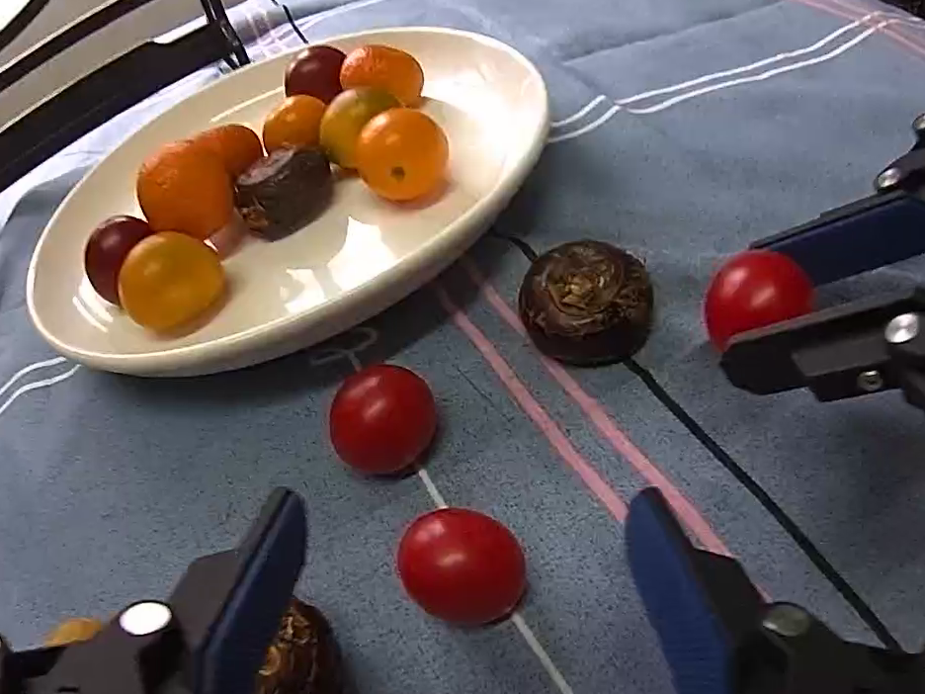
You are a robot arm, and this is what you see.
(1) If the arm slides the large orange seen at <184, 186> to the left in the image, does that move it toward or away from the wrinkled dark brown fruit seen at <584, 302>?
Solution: away from
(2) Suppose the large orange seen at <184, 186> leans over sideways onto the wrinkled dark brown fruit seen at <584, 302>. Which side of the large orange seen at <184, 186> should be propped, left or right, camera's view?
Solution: right
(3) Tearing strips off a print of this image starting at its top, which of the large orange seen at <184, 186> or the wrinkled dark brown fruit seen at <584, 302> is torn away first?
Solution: the large orange
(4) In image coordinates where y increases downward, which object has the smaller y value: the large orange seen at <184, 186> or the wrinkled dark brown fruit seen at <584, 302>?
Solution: the large orange
